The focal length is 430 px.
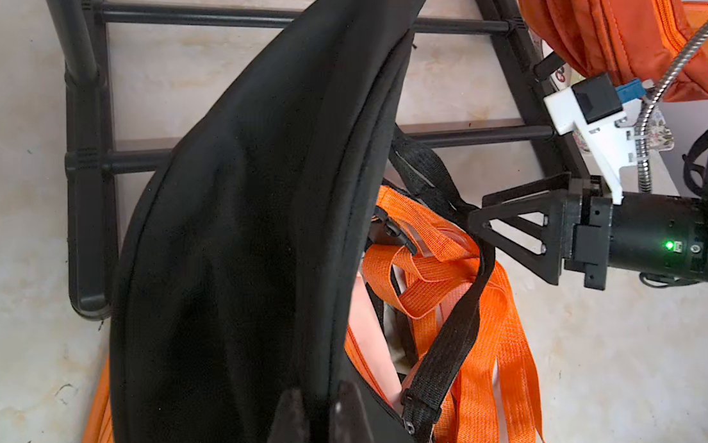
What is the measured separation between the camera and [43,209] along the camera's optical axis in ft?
1.14

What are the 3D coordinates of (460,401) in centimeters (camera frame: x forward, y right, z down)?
(42.1, 9.3, 14.9)

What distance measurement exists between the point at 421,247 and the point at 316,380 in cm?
34.0

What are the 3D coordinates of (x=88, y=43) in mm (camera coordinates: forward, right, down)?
(317, -216, -135)

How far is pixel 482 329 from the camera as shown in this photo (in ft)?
1.51

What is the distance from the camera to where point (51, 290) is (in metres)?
0.34

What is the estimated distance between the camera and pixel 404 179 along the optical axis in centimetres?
43.7

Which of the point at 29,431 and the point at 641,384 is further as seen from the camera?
the point at 641,384

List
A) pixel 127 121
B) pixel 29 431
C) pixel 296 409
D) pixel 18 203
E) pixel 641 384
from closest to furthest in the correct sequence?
pixel 296 409 → pixel 29 431 → pixel 18 203 → pixel 127 121 → pixel 641 384

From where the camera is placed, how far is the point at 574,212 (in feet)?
1.09

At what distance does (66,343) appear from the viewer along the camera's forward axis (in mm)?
331

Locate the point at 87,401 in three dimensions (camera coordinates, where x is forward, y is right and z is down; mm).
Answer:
(329, -208, 130)

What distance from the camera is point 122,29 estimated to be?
0.41m

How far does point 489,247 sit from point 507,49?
0.34 m

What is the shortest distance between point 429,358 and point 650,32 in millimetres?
297

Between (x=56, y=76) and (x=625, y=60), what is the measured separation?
1.647ft

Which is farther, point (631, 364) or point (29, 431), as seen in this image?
point (631, 364)

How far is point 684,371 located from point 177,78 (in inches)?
27.03

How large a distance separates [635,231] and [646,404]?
0.32m

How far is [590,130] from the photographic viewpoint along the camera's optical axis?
34.0cm

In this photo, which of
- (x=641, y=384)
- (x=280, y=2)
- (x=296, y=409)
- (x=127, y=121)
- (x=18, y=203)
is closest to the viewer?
(x=296, y=409)

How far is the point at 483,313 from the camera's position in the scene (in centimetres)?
46.4

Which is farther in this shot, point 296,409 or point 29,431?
point 29,431
